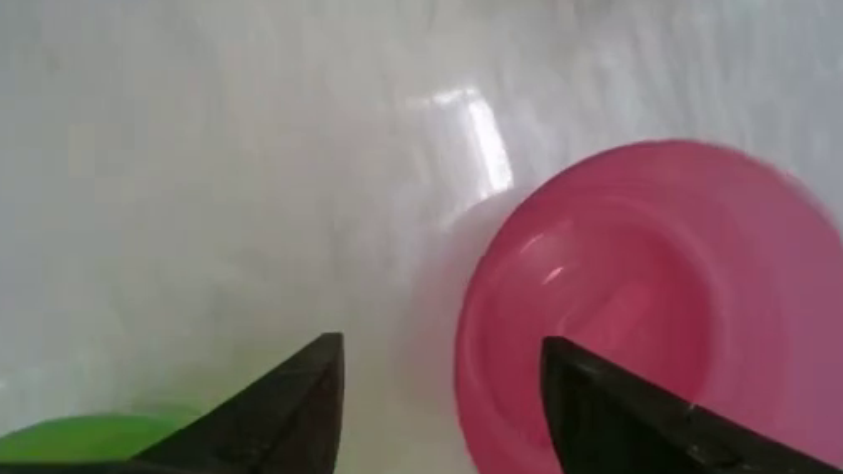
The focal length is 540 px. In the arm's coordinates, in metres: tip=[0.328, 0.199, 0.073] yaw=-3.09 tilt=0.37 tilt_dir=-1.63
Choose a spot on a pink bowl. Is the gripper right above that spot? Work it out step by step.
Pink bowl: at (670, 346)
Spot straight below the gripper: (413, 321)
Offset right in the image ≈ 0.097 m
Offset up in the image ≈ -0.010 m
Image right, in the arm's axes = (cos(yaw), sin(yaw)) = (cos(-3.09), sin(-3.09)) = (-0.999, -0.052)
Image up, in the arm's axes = (-sin(yaw), cos(yaw)) = (0.052, -0.999)
Move = offset right * image right + offset up * image up = 0.097 * (-0.999, -0.052) + (-0.010) * (0.052, -0.999) = (-0.097, 0.005) m
New position = tip + move = (0.328, 0.199) + (-0.097, 0.005) = (0.231, 0.204) m
Distance to move = sqrt((-0.097)^2 + 0.005^2) = 0.097 m
Lined up (within 0.02 m)? 0.097 >= 0.02, so no
